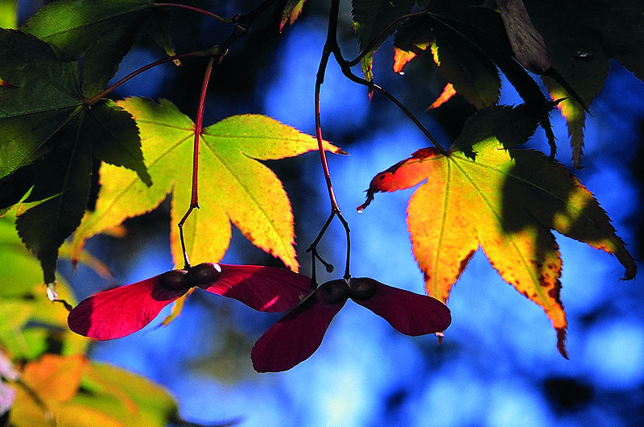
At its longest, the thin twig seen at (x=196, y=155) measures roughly 38 mm.
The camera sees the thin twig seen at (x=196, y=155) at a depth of 151 mm.
